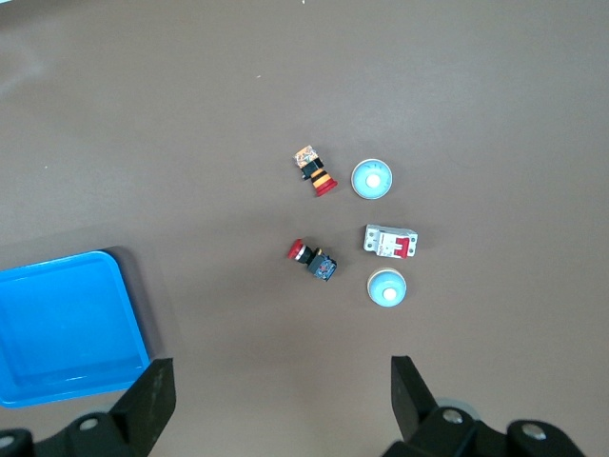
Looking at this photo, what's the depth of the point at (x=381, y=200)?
60.2 cm

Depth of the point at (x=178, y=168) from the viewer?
62.0 cm

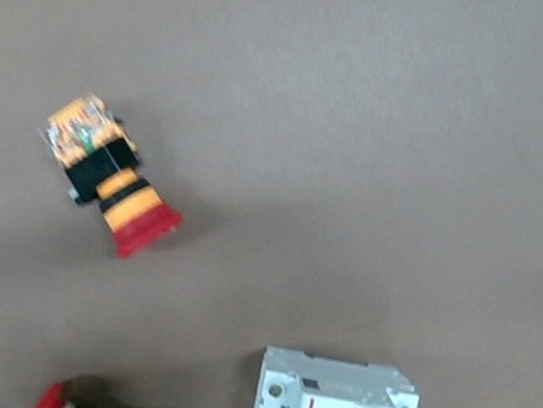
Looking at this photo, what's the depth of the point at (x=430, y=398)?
36.5 cm

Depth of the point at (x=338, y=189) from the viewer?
35.3 cm

